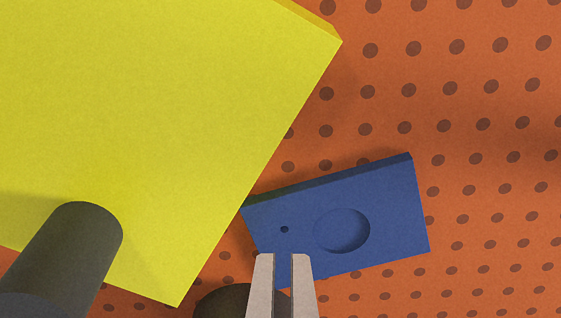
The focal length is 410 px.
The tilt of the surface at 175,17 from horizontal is 0°.
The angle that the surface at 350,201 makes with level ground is 0°.
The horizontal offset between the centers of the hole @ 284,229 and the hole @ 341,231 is 4.0 cm.
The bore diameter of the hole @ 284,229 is 0.6 cm.
